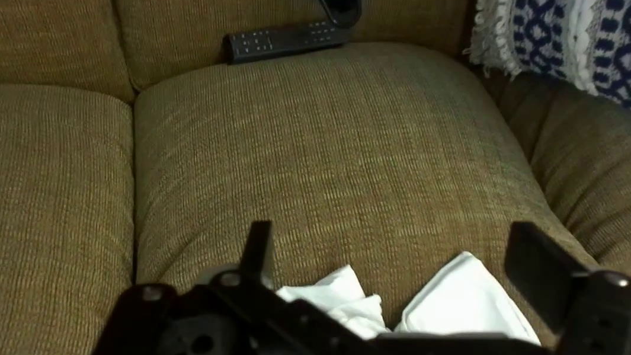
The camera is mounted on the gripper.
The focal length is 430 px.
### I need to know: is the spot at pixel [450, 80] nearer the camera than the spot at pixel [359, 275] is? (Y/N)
N

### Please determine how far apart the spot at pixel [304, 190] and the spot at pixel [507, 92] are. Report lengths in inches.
about 15.9 inches

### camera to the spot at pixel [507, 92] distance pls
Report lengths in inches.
about 27.0 inches

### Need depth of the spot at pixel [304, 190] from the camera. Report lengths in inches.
about 18.4 inches

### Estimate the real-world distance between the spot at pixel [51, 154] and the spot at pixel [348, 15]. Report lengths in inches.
about 15.5 inches

